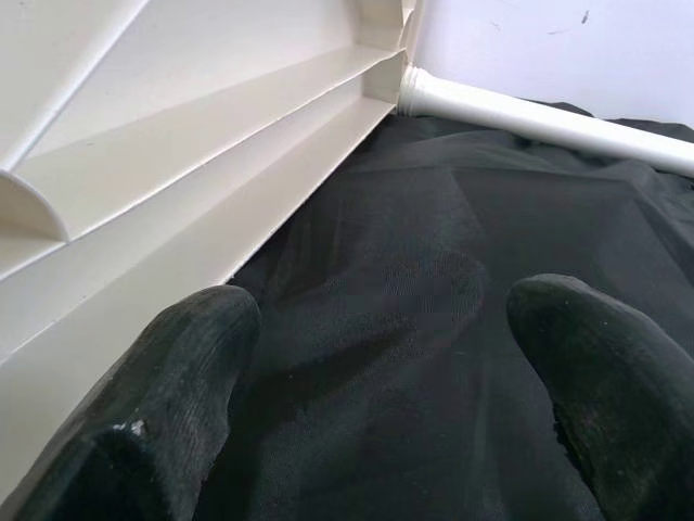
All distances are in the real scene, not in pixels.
> how far apart the point at (x=176, y=364) and the point at (x=642, y=116)
Approx. 68 centimetres
> how far apart the point at (x=270, y=445) and the point at (x=547, y=16)
Approx. 57 centimetres
> how far apart the point at (x=195, y=353) and the point at (x=272, y=81)
Approx. 20 centimetres
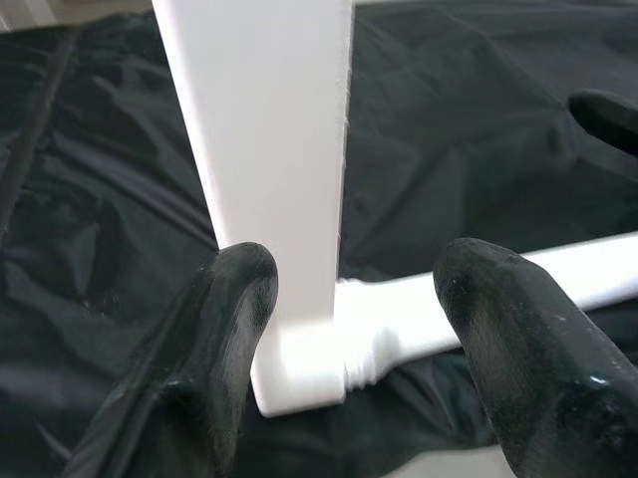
> how far apart the point at (x=194, y=285) and the point at (x=242, y=155)
Approx. 4 centimetres
> how far apart the point at (x=328, y=38) and the point at (x=211, y=420)
Approx. 8 centimetres
> how far apart the point at (x=245, y=125) and the point at (x=508, y=382)
Approx. 8 centimetres
